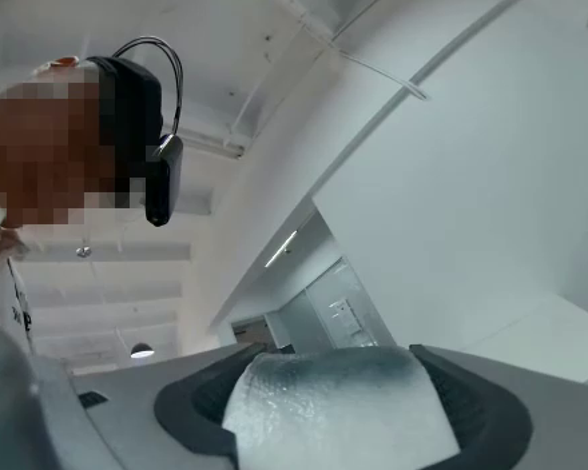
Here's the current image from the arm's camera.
Where along the depth axis is point x=306, y=291, counting from the camera?
around 4.96 m
I need to know which of point x=414, y=314 and point x=269, y=234 is farther from the camera.
point x=269, y=234
If I'm looking through this camera, how far away is point x=226, y=321?
around 4.76 m
Point x=342, y=345 vs point x=290, y=124: is the first one nearer the camera?
no
is point x=330, y=214 further away than 3 m from cam
no
If you measured straight from point x=269, y=234 to point x=226, y=321 with a ruler, what would you get?
around 3.68 m
